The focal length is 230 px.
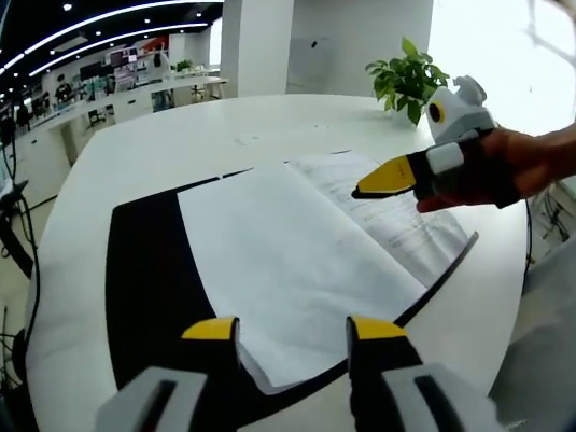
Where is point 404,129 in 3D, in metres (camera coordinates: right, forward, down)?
(0.440, 0.737, -0.328)

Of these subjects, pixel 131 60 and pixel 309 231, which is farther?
pixel 131 60

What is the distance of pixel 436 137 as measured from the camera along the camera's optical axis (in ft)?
0.706

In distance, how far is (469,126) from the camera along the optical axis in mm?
163

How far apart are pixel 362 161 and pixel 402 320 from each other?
330 millimetres

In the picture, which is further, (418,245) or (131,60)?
(131,60)

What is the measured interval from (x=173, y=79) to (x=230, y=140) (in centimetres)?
301.0

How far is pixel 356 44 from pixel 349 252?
3044 mm

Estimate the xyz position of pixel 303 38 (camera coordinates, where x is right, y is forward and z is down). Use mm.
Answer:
(214, 2700, -2734)

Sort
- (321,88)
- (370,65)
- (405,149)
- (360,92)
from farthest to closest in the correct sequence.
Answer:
(321,88) > (360,92) > (370,65) > (405,149)

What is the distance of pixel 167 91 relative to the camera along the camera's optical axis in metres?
3.442

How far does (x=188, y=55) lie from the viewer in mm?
5234

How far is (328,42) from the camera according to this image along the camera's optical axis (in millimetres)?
2435

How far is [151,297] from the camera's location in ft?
0.581

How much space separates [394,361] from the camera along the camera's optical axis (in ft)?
0.208

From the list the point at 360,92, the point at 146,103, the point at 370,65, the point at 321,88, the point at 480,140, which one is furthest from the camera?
the point at 321,88

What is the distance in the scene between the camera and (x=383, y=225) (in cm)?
26.8

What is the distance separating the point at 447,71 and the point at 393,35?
76.8 cm

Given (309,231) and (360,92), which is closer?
(309,231)

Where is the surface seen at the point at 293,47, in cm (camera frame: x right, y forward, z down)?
(7.0, 292.2, -270.2)

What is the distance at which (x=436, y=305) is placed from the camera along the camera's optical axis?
185mm

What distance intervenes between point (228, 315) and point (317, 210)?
6.62 inches

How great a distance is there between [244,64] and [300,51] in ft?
3.907
